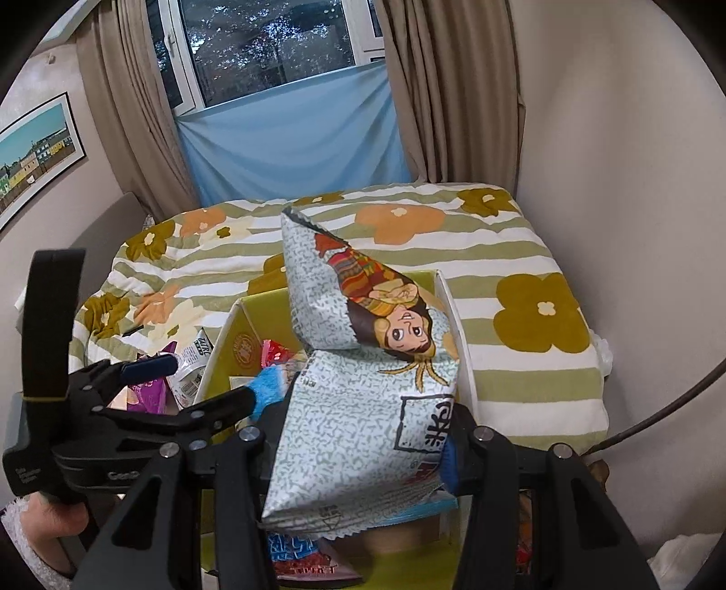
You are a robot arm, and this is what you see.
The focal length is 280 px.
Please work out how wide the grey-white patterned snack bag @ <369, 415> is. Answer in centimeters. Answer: 5 cm
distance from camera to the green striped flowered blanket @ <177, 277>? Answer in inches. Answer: 39 in
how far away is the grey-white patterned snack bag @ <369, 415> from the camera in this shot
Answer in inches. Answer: 3 in
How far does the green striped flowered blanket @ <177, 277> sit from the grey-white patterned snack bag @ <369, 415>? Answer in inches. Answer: 47 in
